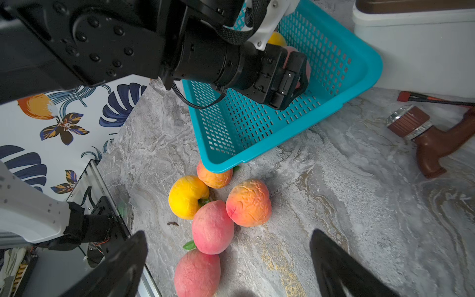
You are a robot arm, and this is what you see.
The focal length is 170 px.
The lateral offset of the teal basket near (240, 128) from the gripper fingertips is 19 millimetres right.
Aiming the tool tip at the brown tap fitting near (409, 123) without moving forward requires 234 millimetres right and 15 millimetres up.
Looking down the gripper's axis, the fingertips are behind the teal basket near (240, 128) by 289 millimetres.
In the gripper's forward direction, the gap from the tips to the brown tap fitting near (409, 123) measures 146 millimetres.
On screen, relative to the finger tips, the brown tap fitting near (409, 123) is higher.
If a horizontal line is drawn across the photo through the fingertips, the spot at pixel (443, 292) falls below it.
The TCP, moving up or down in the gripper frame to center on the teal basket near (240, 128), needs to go 47 millimetres down.
